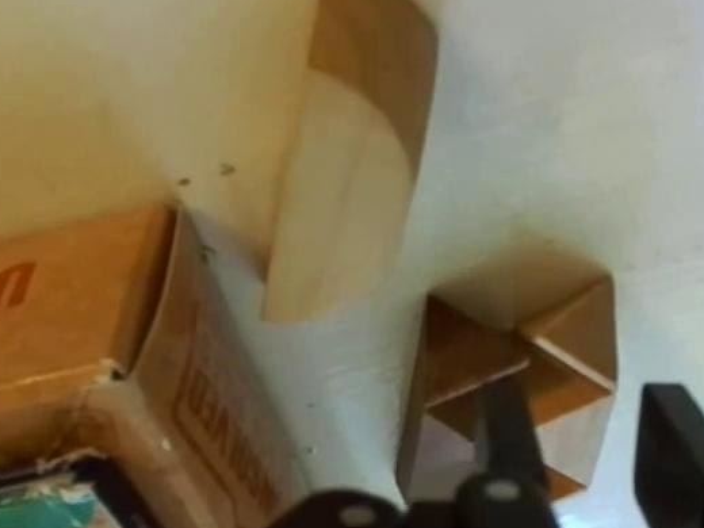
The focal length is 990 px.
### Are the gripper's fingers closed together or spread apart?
Spread apart

### i need the depth for the light brown block at (351, 153)
17.8 cm

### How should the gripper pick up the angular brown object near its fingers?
Grip it gently by opposite sides

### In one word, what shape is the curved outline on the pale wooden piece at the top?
Arc

